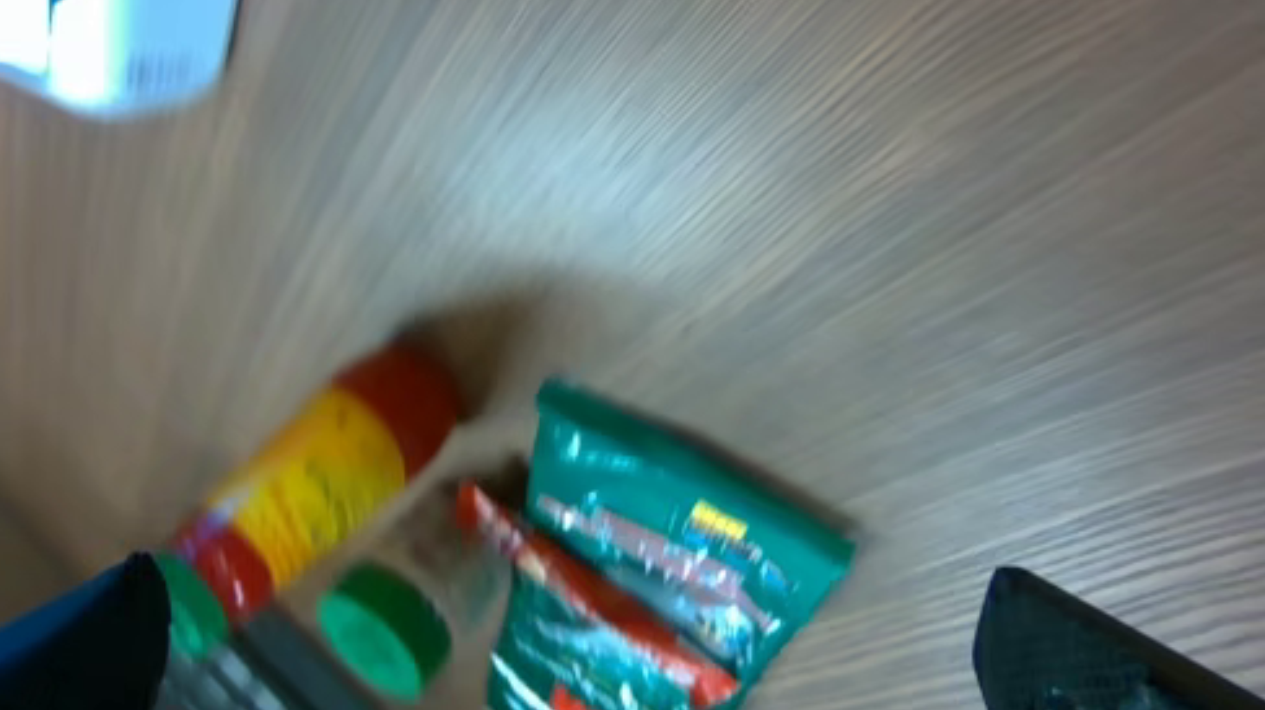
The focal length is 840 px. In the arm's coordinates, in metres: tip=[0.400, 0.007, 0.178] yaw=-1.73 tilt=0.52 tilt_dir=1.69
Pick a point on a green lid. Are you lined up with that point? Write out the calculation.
Green lid: pixel (382, 623)
Spot straight below the gripper: (906, 109)
Offset right in the picture ≈ -0.160 m
Offset up in the picture ≈ -0.244 m
Picture right, in the arm's axes = (cos(yaw), sin(yaw)) = (cos(-1.73), sin(-1.73)) = (-0.159, -0.987)
Picture up, in the arm's axes = (-sin(yaw), cos(yaw)) = (0.987, -0.159)
Move = offset right × picture right + offset up × picture up = -0.160 × (-0.159, -0.987) + (-0.244) × (0.987, -0.159) = (-0.215, 0.197) m
Target = tip + move = (0.400, 0.007) + (-0.215, 0.197) = (0.185, 0.204) m
Distance to move = √((-0.215)² + 0.197²) = 0.292 m
Lined up (within 0.02 m)? 0.292 ≥ 0.02, so no
